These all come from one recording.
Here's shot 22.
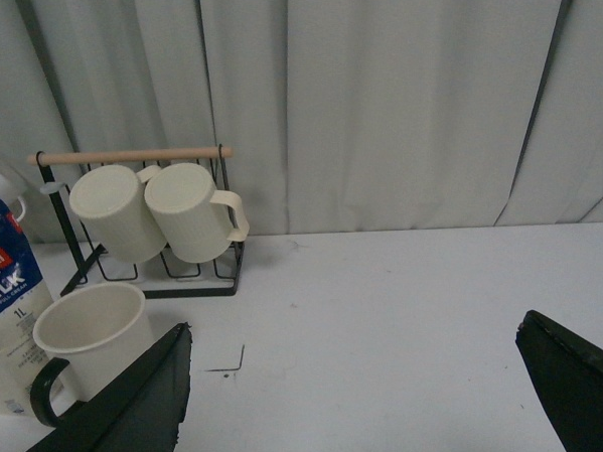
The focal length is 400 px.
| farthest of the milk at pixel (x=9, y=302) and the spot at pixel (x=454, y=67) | The spot at pixel (x=454, y=67) |
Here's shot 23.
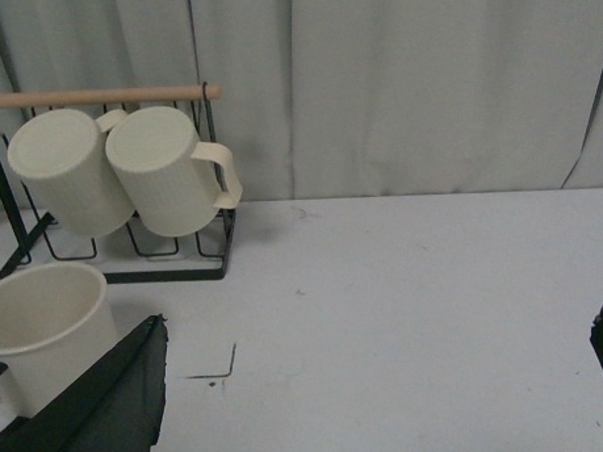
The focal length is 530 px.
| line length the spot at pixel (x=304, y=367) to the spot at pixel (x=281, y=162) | 0.26 m |
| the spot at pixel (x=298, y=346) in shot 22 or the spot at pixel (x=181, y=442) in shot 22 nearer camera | The spot at pixel (x=181, y=442) in shot 22 |
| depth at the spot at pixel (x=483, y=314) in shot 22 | 0.47 m |
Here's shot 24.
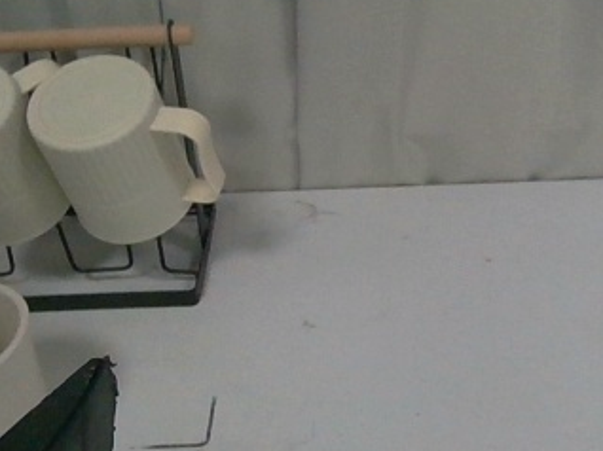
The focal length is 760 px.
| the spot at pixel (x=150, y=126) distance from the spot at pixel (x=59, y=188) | 0.08 m |
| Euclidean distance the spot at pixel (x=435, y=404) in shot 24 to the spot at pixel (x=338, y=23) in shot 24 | 0.27 m |
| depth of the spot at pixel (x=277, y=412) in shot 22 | 0.37 m |
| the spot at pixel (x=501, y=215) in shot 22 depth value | 0.63 m |
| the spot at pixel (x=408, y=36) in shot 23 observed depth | 0.51 m |
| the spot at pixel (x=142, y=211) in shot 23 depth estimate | 0.47 m |
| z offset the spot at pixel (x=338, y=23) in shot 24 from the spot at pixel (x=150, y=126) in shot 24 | 0.10 m |
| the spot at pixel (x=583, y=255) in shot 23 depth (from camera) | 0.53 m |
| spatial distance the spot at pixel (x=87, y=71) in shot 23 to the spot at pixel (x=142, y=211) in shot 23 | 0.18 m |
